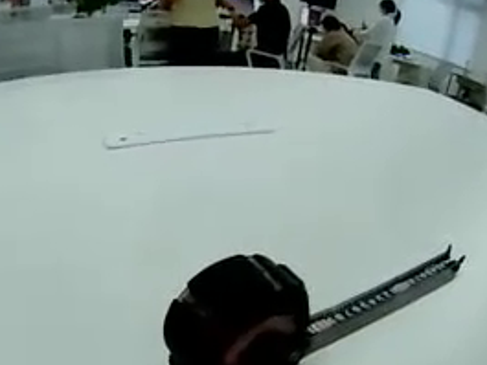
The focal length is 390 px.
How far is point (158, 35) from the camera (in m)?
2.940
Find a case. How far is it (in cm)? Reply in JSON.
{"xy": [237, 327], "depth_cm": 19.5}
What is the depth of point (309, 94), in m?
1.013
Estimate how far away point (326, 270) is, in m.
0.359
